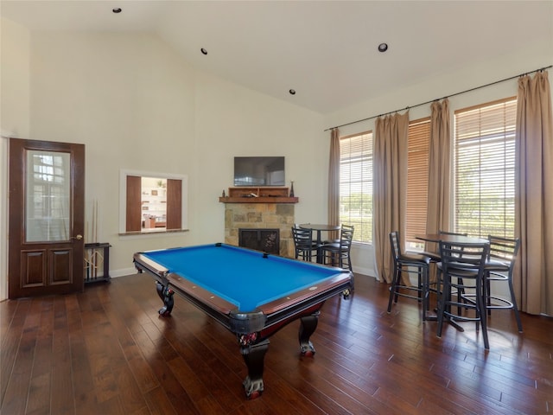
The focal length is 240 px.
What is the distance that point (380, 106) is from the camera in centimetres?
454

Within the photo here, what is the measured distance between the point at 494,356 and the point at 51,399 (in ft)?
11.7

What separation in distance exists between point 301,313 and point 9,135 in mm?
4656

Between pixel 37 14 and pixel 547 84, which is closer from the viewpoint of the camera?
pixel 547 84

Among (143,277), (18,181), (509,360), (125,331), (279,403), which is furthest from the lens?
(143,277)

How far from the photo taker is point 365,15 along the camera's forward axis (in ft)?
10.4

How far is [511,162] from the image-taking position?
10.5 feet

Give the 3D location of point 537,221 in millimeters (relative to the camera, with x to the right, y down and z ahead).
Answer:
(3133, 171, 2893)

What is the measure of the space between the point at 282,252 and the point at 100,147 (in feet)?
13.5

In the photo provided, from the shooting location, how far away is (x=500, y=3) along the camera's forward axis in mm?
2707

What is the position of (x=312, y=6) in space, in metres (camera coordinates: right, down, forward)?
(0.48, -2.69, 3.23)

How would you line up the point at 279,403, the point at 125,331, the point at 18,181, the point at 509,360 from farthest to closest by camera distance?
1. the point at 18,181
2. the point at 125,331
3. the point at 509,360
4. the point at 279,403

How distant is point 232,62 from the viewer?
4.86 m

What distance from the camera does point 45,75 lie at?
3865 mm

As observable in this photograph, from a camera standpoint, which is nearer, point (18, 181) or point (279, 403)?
point (279, 403)

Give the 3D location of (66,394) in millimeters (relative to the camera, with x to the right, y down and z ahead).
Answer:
(-1500, 1334, 1721)

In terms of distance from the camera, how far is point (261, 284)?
194 cm

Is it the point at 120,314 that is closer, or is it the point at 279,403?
the point at 279,403

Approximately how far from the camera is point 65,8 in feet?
11.5

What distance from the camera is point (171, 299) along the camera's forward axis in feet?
9.77

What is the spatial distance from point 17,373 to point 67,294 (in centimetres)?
208

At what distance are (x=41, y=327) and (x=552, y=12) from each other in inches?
263

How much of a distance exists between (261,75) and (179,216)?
3.49m
